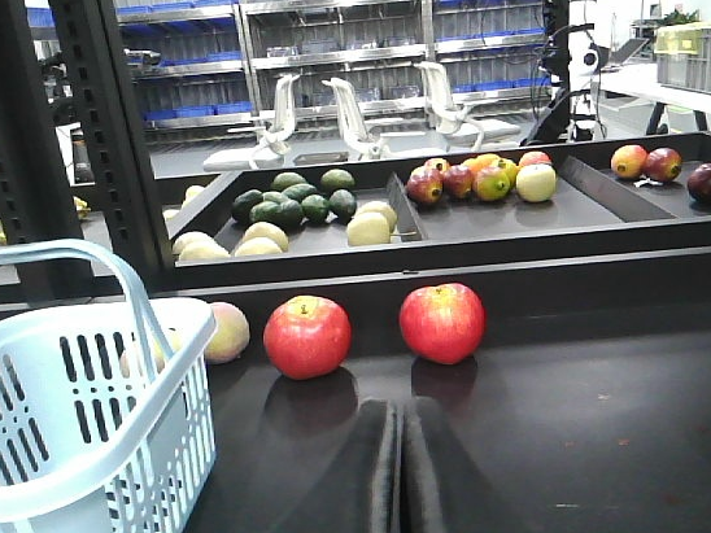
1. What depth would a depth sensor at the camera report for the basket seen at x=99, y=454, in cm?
Around 35.2 cm
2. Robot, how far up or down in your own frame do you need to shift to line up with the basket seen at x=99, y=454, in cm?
14.0 cm down
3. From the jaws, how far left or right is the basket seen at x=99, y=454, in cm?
15.9 cm left
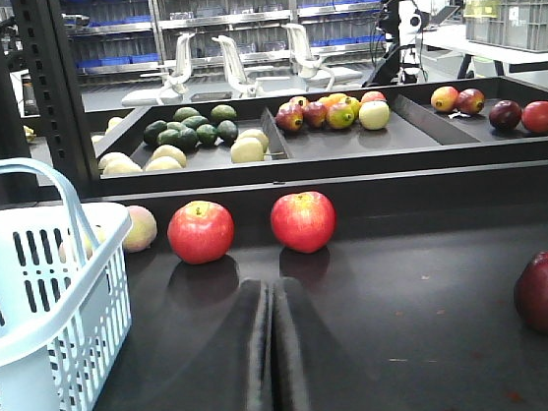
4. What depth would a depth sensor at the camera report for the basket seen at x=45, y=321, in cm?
Around 35.4 cm
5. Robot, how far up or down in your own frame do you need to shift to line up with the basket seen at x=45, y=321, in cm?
14.1 cm down
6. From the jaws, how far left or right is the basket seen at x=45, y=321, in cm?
15.7 cm left
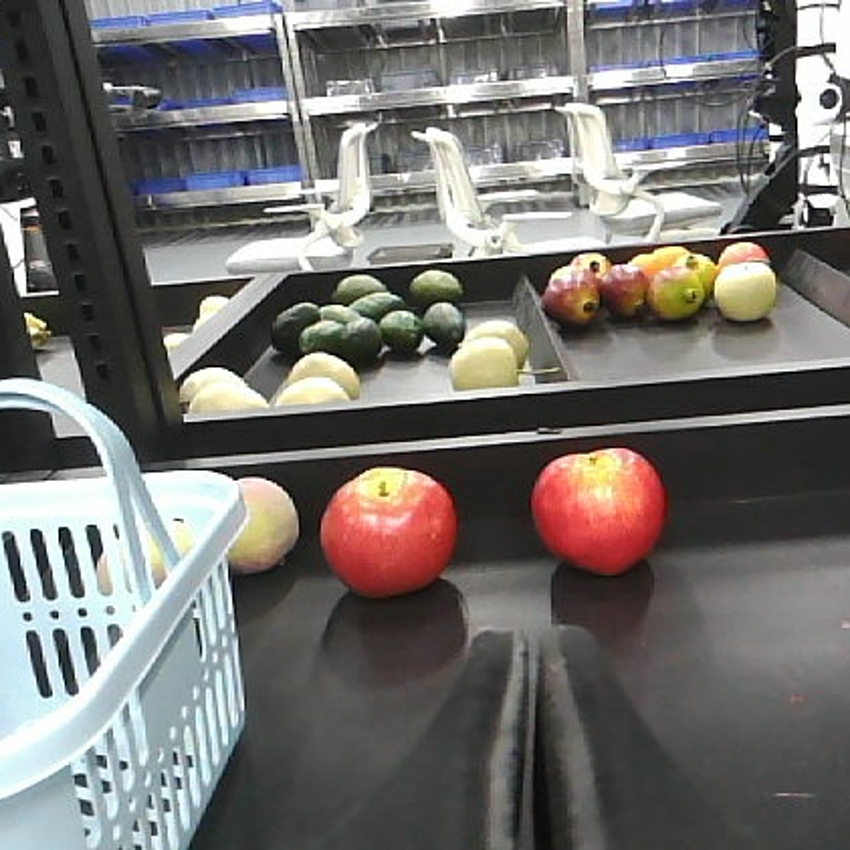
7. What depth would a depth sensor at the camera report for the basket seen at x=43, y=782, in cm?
Around 35.7 cm
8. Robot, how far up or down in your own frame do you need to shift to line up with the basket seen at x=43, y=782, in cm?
16.5 cm down
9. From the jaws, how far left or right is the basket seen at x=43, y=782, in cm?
16.8 cm left
